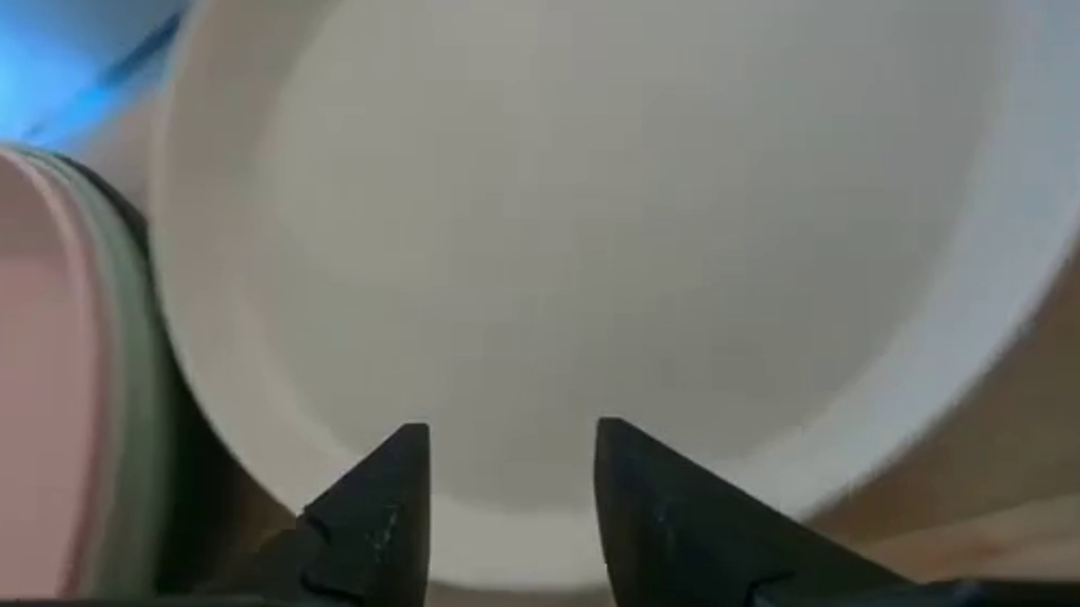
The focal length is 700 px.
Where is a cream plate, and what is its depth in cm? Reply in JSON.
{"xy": [608, 201], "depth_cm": 16.1}
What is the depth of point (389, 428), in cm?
16.8
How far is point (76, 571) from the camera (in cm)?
14.7
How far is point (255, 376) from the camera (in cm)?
17.7
